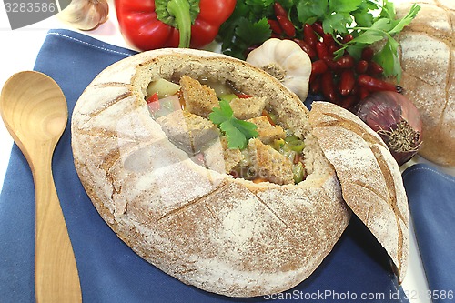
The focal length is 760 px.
The span of the round bread loaf located at [218, 202] along its longest direction is 25.0cm.
When sizing up the crouton located at [188, 130] and the bread lid located at [366, 176], the larger one is the bread lid.
In the depth comparison of the round bread loaf located at [218, 202] and the red onion located at [393, 122], the closer one is the round bread loaf.
The crouton located at [188, 130] has a depth from the camera of 55.7cm.
Between the crouton located at [188, 130] and the round bread loaf located at [218, 202], the distance is 6.2cm.
